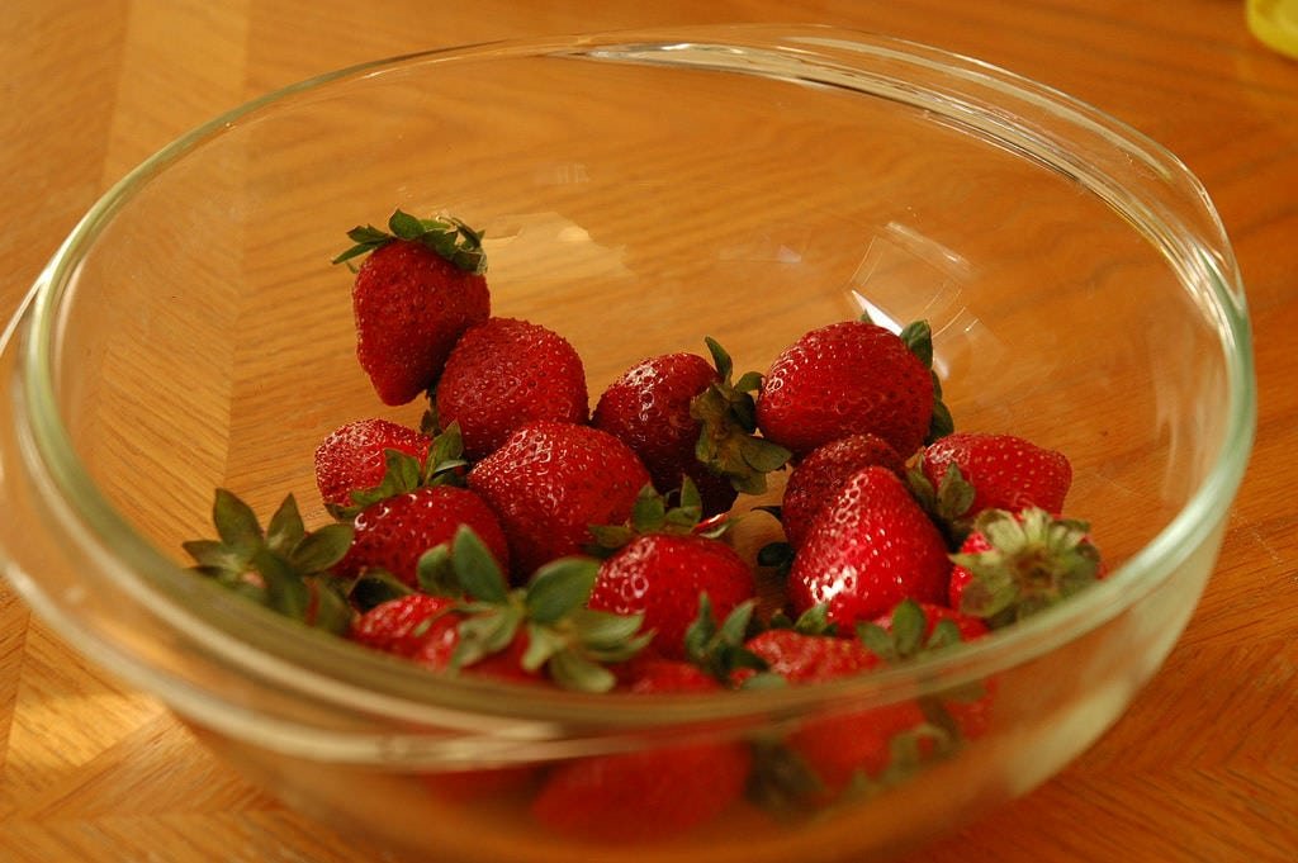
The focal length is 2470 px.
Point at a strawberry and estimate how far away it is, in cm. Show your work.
Location: (502, 621)
Edges: (365, 612), (645, 639)
Span in the image = sqrt((645 - 365)^2 + (639 - 612)^2) = 281 px
True span ≈ 4.8 cm
Depth = focal length * true span / span in the image = 2470 * 4.8 / 281 = 42.2 cm
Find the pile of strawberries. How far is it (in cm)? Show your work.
Location: (653, 535)
Edges: (218, 496), (1100, 574)
Span in the image = sqrt((1100 - 218)^2 + (574 - 496)^2) = 885 px
True span ≈ 17.4 cm
Depth = focal length * true span / span in the image = 2470 * 17.4 / 885 = 48.6 cm
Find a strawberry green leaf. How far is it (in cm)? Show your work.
Location: (721, 641)
Edges: (701, 593), (735, 671)
Span in the image = sqrt((735 - 701)^2 + (671 - 593)^2) = 85 px
True span ≈ 1.5 cm
Depth = focal length * true span / span in the image = 2470 * 1.5 / 85 = 43.6 cm
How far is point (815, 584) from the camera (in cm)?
48.0
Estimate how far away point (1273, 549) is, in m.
0.540
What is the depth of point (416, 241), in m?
0.537
